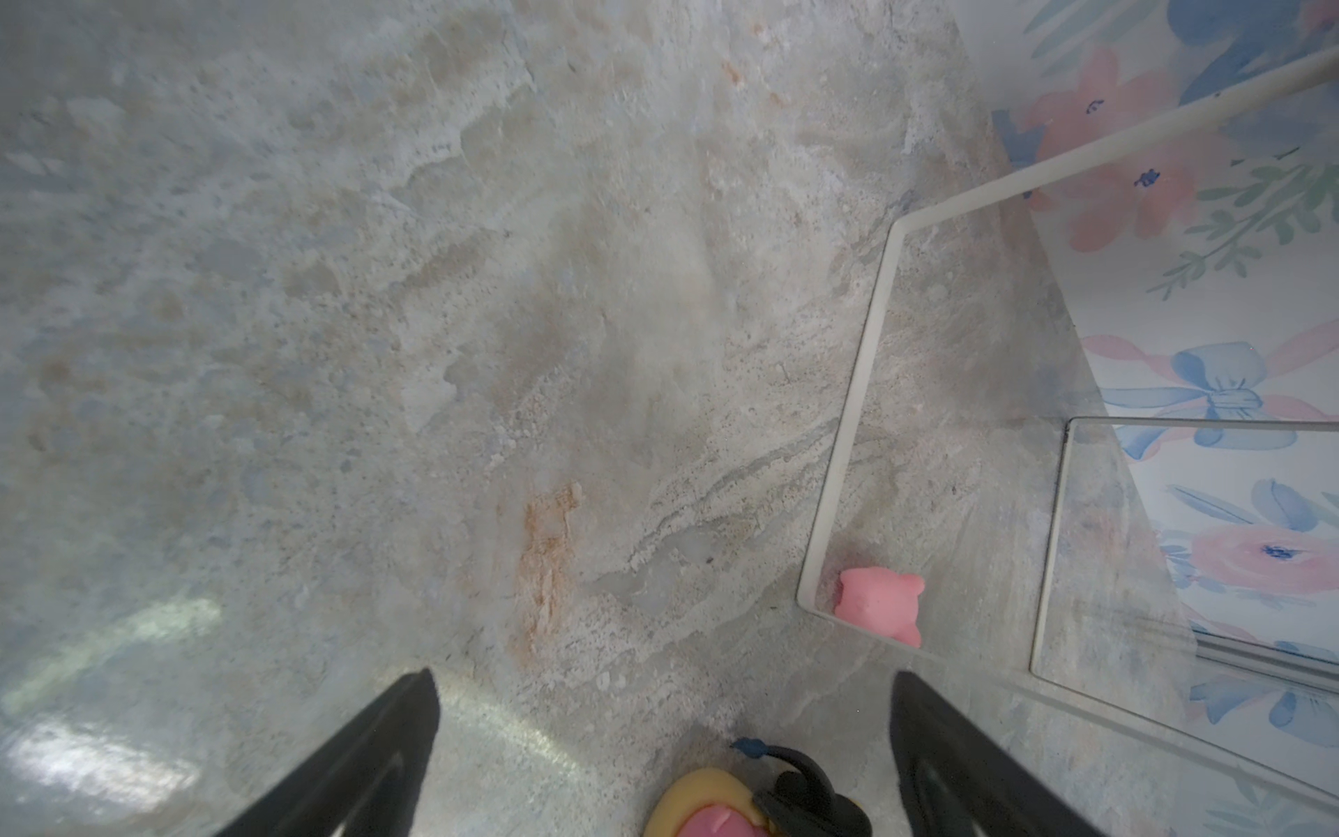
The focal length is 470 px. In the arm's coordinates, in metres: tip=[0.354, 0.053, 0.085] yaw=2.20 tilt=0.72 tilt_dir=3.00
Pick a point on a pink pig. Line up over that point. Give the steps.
Pink pig: pixel (881, 594)
Where the gripper would land: (538, 597)
Offset right in the picture ~ 0.159 m
Offset up in the picture ~ -0.019 m
Picture right, in the arm's axes = (cos(yaw), sin(yaw)) = (cos(2.20), sin(2.20)) = (-0.589, 0.808)
Picture up, in the arm's axes = (-sin(yaw), cos(yaw)) = (-0.808, -0.589)
Move = offset right * picture right + offset up * picture up = 0.159 * (-0.589, 0.808) + (-0.019) * (-0.808, -0.589) = (-0.078, 0.140) m
Target = tip + move = (0.354, 0.053) + (-0.078, 0.140) = (0.276, 0.193) m
Distance to move = sqrt((-0.078)**2 + 0.140**2) = 0.160 m
Lined up before the move (within 0.02 m)? 0.160 >= 0.02, so no
